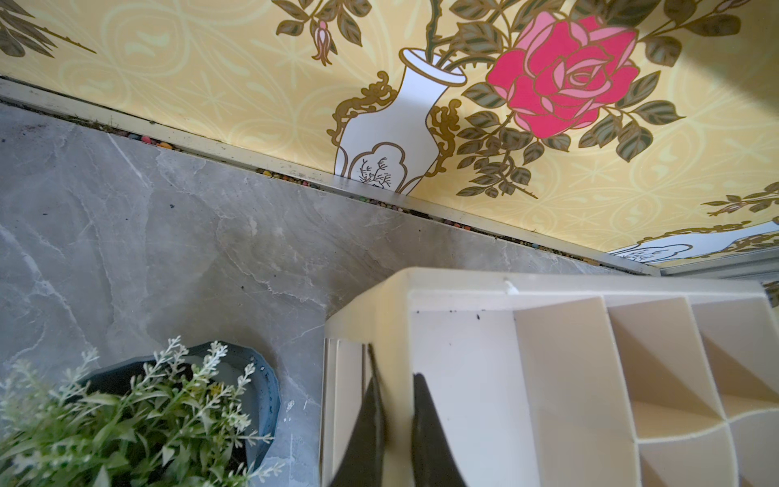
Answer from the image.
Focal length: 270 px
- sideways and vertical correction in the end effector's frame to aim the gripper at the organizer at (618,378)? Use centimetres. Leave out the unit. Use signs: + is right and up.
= [10.8, -2.7]
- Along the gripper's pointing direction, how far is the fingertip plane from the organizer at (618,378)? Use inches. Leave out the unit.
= 1.0
